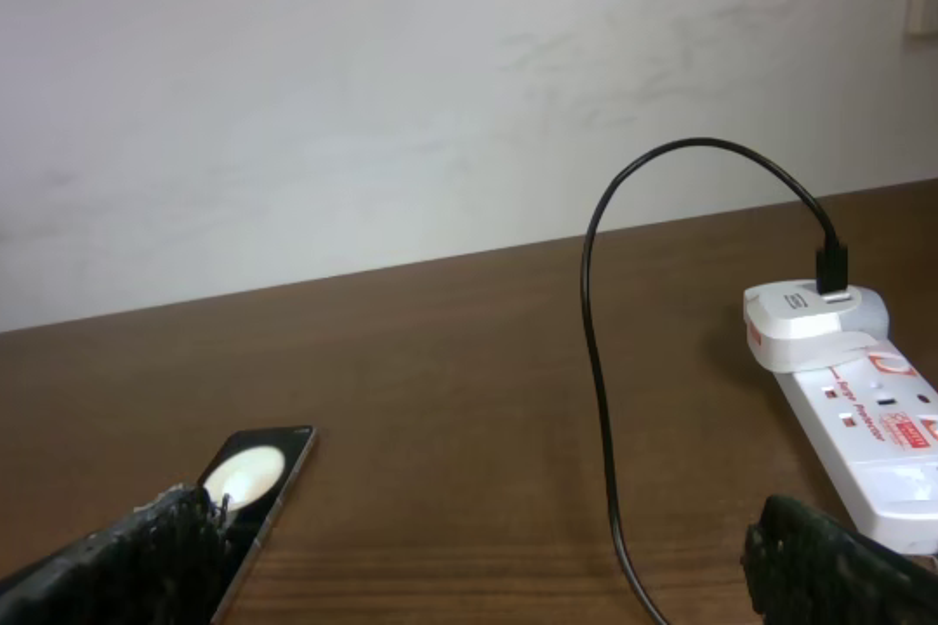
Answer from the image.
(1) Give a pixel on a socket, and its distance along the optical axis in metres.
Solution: x=891, y=427, 0.27m
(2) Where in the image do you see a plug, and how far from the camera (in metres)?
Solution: x=813, y=320, 0.31m
